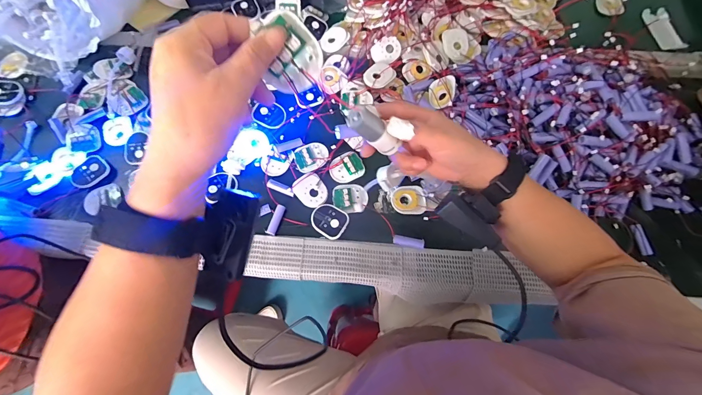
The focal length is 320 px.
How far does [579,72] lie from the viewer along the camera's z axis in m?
0.52

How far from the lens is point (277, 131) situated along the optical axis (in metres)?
0.57

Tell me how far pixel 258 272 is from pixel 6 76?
62.7 centimetres

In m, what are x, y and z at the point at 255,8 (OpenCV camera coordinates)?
(-0.191, -0.381, 0.635)

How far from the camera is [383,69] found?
58.2cm

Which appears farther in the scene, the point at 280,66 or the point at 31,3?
the point at 31,3

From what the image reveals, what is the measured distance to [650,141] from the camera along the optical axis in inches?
18.27

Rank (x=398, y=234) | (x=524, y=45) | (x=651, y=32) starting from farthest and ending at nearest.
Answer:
1. (x=651, y=32)
2. (x=524, y=45)
3. (x=398, y=234)

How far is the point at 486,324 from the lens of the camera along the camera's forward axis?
536mm

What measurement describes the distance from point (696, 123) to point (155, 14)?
103.7 cm

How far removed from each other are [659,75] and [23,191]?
1146 millimetres

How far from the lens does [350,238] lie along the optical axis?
1.700 ft

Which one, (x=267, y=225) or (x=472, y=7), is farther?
(x=472, y=7)

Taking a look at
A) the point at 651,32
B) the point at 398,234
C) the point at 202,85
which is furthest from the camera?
the point at 651,32

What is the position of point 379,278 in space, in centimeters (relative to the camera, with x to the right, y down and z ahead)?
(4.5, 13.0, 50.4)

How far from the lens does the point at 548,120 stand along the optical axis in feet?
1.63

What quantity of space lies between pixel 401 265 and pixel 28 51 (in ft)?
2.65

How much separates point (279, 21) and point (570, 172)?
486mm

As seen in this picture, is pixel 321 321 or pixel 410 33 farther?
pixel 321 321

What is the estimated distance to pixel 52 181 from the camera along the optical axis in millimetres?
548

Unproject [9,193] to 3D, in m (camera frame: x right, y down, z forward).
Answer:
(-0.563, -0.007, 0.520)

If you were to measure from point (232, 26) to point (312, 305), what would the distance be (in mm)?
1014

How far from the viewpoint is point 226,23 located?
0.21 m
